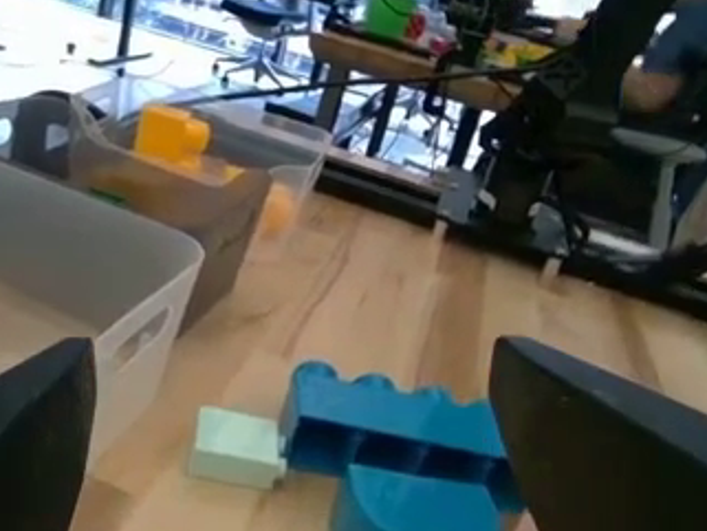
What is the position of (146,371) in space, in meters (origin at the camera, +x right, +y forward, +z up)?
(-0.098, 0.327, -0.050)

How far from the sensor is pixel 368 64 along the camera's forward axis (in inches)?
79.33

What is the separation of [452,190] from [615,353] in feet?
0.875

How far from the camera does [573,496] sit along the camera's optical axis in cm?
9.2

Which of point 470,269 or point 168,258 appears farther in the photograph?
point 470,269

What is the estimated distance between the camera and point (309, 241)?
0.618 meters

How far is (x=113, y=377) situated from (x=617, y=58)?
0.521 m

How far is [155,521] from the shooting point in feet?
0.954

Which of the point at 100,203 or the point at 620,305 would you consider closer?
the point at 100,203

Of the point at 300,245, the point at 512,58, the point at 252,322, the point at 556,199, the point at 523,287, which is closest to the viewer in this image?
the point at 252,322

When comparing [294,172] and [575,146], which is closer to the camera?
[294,172]

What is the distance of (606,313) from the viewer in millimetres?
658

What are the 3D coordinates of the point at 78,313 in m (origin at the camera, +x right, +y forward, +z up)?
(-0.159, 0.395, -0.028)

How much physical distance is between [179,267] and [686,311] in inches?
20.98

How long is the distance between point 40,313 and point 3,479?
358 mm

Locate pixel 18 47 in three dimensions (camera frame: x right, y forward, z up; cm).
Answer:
(-214.7, 427.6, 140.8)

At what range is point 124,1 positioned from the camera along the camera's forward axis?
4.494 m

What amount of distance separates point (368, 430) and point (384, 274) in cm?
26.7

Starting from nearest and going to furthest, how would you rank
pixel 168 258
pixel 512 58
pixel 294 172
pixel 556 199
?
pixel 168 258, pixel 294 172, pixel 556 199, pixel 512 58

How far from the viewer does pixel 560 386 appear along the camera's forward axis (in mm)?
94

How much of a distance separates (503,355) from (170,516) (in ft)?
0.757

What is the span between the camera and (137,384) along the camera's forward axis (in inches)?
12.76

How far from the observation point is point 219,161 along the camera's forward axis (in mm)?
667
